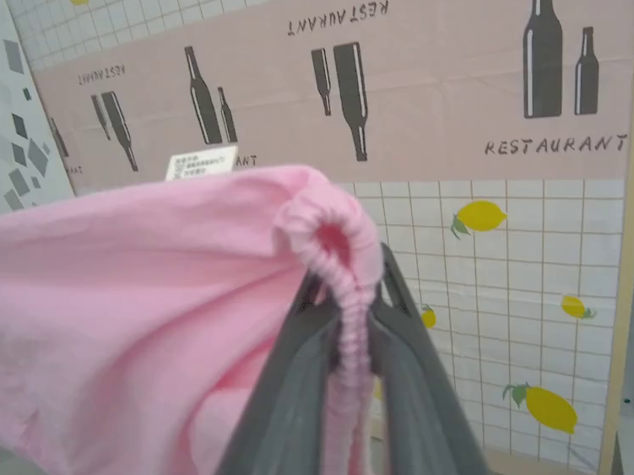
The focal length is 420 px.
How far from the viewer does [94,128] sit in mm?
900

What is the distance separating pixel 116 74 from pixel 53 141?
0.320 metres

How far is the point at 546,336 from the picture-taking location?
584mm

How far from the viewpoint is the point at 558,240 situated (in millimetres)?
522

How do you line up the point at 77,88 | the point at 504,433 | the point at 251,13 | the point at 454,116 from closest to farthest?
the point at 454,116 → the point at 251,13 → the point at 504,433 → the point at 77,88

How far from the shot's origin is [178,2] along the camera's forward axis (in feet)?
2.178

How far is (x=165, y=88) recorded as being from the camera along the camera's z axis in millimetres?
752

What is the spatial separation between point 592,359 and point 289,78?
59.0 centimetres

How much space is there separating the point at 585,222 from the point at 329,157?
36.1 cm

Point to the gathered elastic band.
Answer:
(339, 265)

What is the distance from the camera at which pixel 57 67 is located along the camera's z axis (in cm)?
88.1

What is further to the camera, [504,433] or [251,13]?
[504,433]

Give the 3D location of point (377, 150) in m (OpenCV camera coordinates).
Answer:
(0.089, -0.126, 0.599)

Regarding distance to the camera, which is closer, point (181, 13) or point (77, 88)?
point (181, 13)

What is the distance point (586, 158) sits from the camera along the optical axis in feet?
1.539

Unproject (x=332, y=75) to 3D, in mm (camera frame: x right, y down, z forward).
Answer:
(22, -232, 586)

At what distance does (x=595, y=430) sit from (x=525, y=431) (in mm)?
104

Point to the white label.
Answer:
(203,162)
